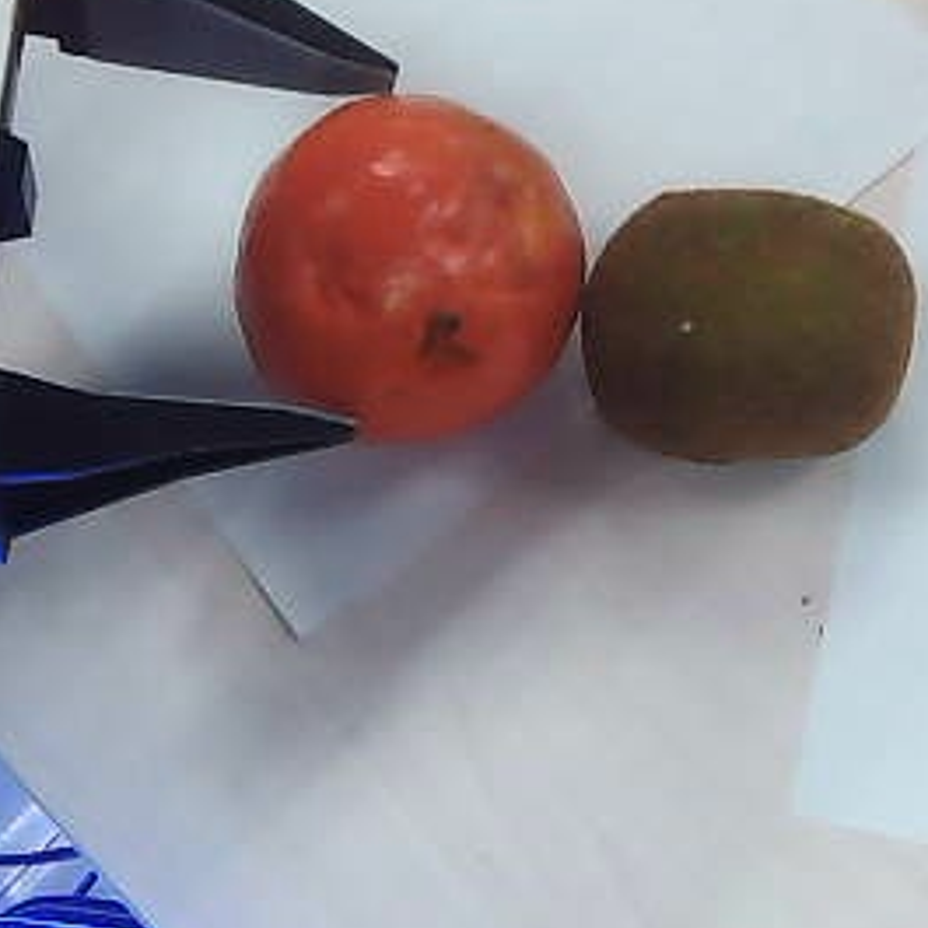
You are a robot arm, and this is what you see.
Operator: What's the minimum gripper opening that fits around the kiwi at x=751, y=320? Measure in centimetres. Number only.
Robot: 7.0
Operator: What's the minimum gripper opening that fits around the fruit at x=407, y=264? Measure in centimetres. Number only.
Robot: 7.5
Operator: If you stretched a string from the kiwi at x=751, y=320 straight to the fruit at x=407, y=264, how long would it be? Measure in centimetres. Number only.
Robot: 7.3
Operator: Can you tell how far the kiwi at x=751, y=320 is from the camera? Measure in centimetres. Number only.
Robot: 33.4
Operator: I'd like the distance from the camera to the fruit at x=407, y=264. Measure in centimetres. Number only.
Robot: 32.6
